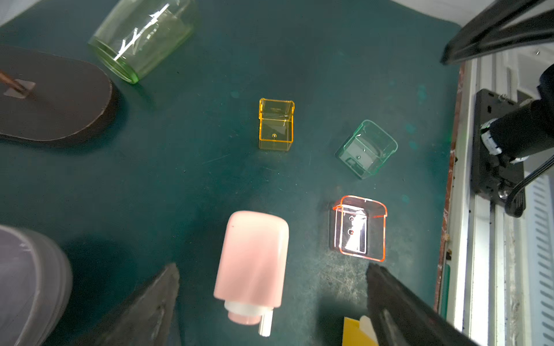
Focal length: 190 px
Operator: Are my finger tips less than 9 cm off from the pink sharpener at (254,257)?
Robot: Yes.
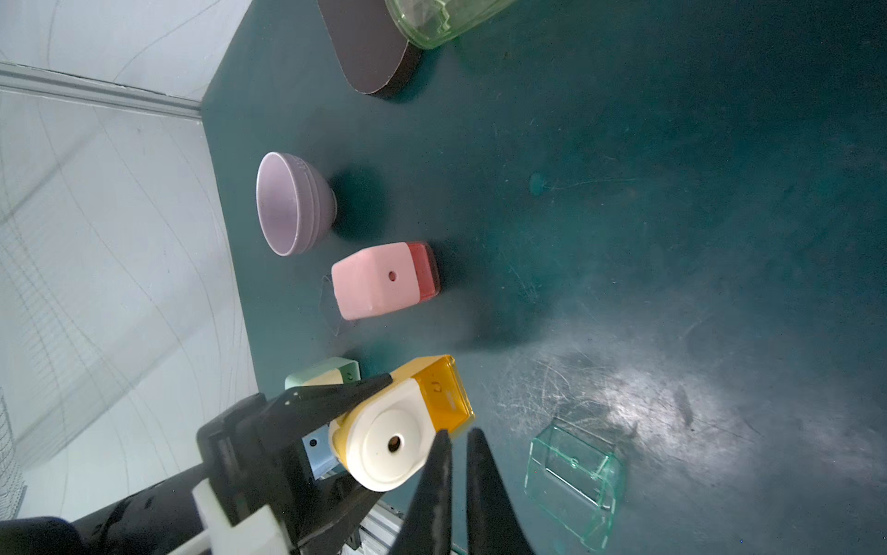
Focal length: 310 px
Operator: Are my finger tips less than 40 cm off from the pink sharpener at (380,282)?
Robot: Yes.
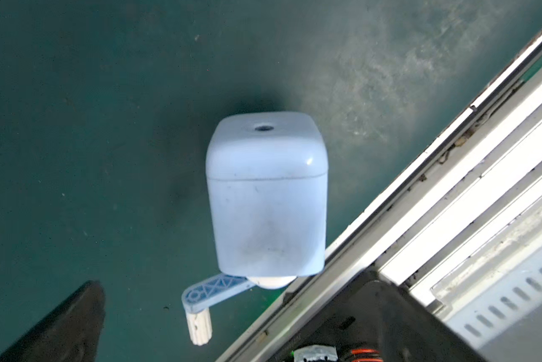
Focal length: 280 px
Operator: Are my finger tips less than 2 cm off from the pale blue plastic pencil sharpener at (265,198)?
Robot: No.
